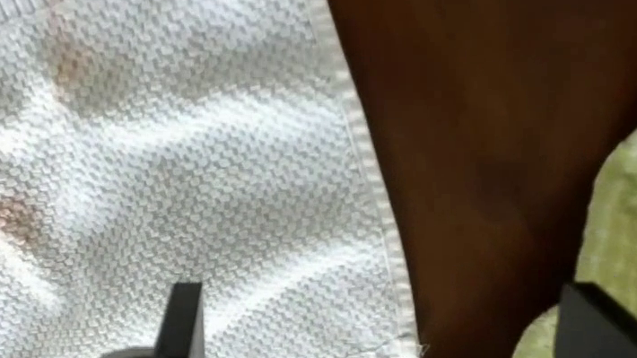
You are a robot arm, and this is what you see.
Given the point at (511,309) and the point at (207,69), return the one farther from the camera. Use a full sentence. Between the point at (511,309) and the point at (207,69), the one lying at greater depth is the point at (511,309).
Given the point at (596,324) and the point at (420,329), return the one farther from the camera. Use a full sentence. Between the point at (596,324) and the point at (420,329), the one lying at greater depth is the point at (420,329).
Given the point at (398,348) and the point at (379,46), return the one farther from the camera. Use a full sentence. Between the point at (398,348) and the point at (379,46), the one lying at greater depth is the point at (398,348).
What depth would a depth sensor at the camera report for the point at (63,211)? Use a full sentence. Seen from the camera, the point at (63,211) lies at a depth of 270 mm.
